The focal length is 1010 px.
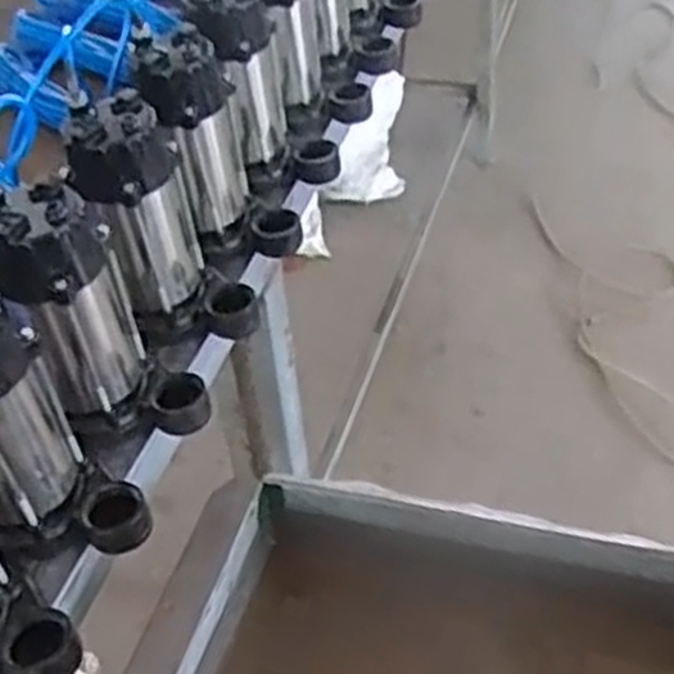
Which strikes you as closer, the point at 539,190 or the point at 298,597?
the point at 298,597

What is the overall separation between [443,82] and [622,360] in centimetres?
92.2

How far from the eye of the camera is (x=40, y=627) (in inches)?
30.67

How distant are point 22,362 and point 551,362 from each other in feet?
5.09

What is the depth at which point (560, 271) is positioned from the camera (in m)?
2.40

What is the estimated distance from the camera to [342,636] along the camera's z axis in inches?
39.76

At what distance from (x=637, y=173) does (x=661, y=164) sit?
0.269 feet

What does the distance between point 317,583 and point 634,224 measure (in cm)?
176.5

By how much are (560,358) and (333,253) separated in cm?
64.1

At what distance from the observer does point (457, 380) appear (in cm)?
209.8

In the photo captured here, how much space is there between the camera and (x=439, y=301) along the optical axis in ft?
7.49

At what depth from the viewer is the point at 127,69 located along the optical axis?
1.05 meters

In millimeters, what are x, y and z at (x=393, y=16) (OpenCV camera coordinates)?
(88, -497, 1592)

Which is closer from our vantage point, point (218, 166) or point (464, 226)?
point (218, 166)

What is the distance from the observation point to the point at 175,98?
1032mm

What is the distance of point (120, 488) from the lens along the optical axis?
0.86 m

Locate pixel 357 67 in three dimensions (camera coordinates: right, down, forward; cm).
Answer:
(3.0, -38.8, 147.9)

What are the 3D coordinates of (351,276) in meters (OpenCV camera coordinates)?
(0.033, -0.139, 2.356)

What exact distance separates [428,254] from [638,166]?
2.476 feet

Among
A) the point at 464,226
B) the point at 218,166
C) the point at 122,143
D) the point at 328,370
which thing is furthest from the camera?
the point at 464,226

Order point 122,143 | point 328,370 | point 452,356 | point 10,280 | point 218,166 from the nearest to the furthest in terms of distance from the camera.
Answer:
point 10,280
point 122,143
point 218,166
point 328,370
point 452,356

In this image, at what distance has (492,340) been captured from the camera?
7.249 feet
